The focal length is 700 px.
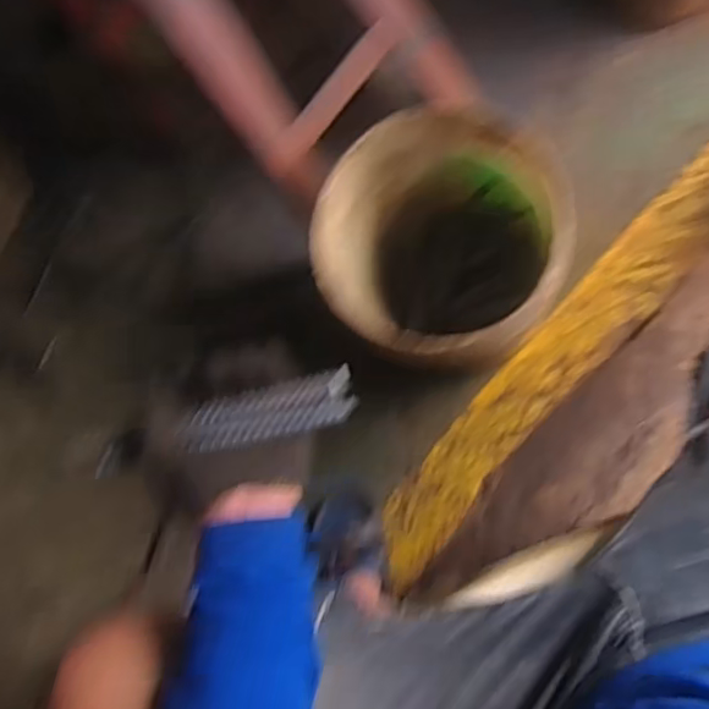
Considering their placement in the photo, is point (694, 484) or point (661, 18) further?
point (661, 18)

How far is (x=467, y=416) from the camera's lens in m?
1.052

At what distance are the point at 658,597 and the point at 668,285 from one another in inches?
25.24

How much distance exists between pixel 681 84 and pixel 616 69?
0.106m

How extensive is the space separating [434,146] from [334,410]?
434 mm

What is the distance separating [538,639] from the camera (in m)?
0.515

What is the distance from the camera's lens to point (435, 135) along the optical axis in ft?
2.763

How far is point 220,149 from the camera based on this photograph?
117.0cm

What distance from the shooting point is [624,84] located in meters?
1.040

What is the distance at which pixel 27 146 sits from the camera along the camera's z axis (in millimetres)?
1305

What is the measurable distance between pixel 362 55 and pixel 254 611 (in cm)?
68.0

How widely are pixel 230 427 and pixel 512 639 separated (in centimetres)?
26.8

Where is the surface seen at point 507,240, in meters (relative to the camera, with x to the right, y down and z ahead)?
(0.230, -0.166, 0.980)

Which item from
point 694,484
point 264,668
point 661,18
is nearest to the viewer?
point 264,668

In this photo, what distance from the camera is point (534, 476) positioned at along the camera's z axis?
1.099 metres

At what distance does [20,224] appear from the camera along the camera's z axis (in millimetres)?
1309

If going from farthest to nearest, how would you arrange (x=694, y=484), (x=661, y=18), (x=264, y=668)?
(x=661, y=18), (x=694, y=484), (x=264, y=668)

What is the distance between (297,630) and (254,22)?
955 mm

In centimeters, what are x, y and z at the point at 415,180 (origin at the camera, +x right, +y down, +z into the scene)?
(8.9, -23.0, 91.1)

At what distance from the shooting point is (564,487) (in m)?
1.089

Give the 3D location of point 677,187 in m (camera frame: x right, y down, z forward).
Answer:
(0.512, -0.261, 1.016)
